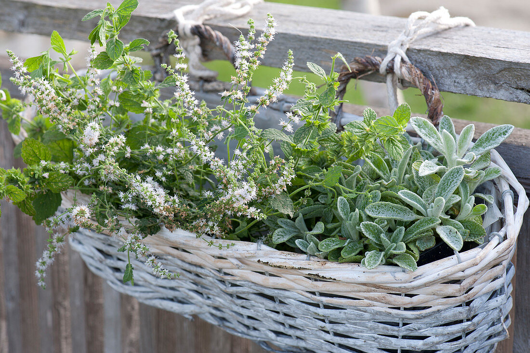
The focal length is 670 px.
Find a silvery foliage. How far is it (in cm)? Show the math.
Position in the image: (402, 200)
Opposite edges: (275, 242), (512, 128)
Size in the image = sqrt((512 - 275)**2 + (242 - 128)**2) = 263 px
Real size ~ 25.9 cm
Distance = focal length * real size / size in the image = 670 * 25.9 / 263 = 66.0 cm
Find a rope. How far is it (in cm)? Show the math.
Position in the image: (411, 35)
Opposite edges: (386, 88), (445, 8)
Size in the image = sqrt((445 - 386)**2 + (88 - 8)**2) = 99 px
Real size ~ 11.3 cm
Distance = focal length * real size / size in the image = 670 * 11.3 / 99 = 76.5 cm
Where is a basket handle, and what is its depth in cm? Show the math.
Position in the image: (404, 73)
Opposite edges: (339, 74), (441, 95)
Size in the image = sqrt((441 - 339)**2 + (95 - 74)**2) = 104 px
Real size ~ 11.5 cm
Distance = focal length * real size / size in the image = 670 * 11.5 / 104 = 74.1 cm
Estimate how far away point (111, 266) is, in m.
0.798
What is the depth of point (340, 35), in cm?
82.4
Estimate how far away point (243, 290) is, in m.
0.689
